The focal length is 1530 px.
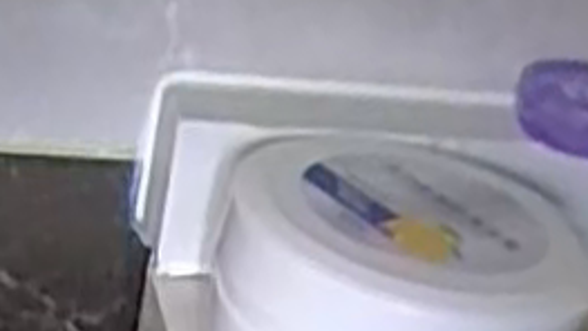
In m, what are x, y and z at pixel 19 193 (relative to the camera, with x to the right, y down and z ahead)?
(-0.087, 0.009, 0.483)

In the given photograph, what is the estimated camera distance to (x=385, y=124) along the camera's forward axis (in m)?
0.489

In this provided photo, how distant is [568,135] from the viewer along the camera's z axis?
47.7 centimetres

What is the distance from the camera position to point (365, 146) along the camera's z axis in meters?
0.467

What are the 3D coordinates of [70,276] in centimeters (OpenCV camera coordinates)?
(-7.4, 3.7, 50.7)

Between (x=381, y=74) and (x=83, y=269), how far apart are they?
11.7cm

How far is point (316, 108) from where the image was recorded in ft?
1.603

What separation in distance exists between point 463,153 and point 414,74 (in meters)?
0.037

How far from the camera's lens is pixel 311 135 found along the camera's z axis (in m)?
0.464

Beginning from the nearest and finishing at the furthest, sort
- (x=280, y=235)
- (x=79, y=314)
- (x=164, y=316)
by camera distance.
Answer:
(x=280, y=235) → (x=164, y=316) → (x=79, y=314)

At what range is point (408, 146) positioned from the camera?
46.9cm

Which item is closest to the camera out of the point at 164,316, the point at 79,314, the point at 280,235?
the point at 280,235

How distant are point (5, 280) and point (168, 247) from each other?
6.7cm

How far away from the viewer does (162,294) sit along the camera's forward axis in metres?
0.473

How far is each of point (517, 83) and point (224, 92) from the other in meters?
0.099

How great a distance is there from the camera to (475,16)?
0.487 metres

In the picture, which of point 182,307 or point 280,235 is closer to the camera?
point 280,235

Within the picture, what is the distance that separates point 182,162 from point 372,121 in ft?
0.207

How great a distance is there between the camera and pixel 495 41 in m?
0.493

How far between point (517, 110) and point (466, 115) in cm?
2.4

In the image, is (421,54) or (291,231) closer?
(291,231)

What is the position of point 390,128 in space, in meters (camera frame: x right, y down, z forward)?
(0.030, -0.012, 0.486)

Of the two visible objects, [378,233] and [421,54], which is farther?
[421,54]
